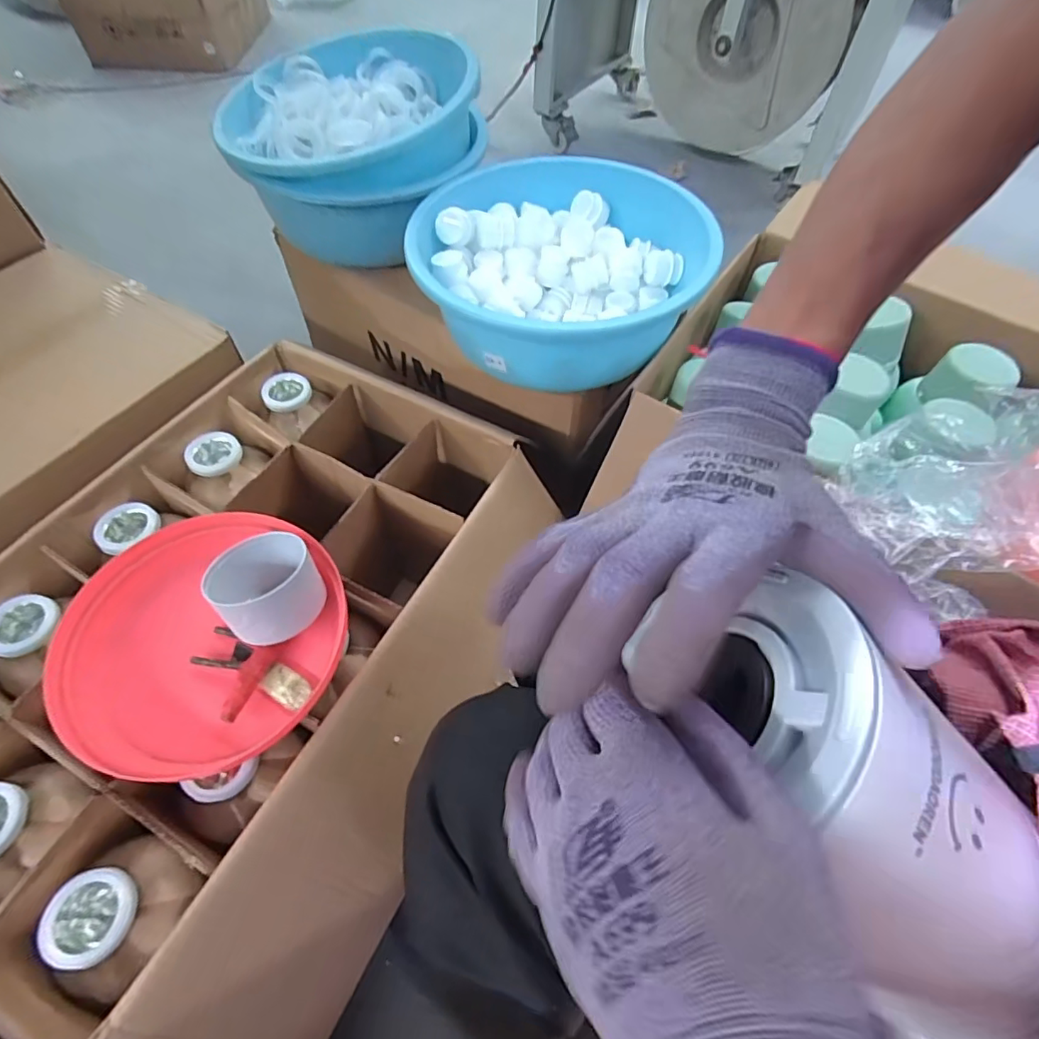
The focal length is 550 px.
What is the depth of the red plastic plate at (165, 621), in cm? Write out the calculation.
Edges: (47, 646), (345, 646)
Actual size ≈ 26.1 cm
Size in the image = 345 - 47 = 298 px
Distance from the camera = focal length * actual size / size in the image = 550 * 26.1 / 298 = 48.2 cm
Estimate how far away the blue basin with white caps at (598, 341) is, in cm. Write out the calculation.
Edges: (404, 257), (723, 257)
Actual size ≈ 39.8 cm
Size in the image = 723 - 404 = 319 px
Distance from the camera = focal length * actual size / size in the image = 550 * 39.8 / 319 = 68.6 cm
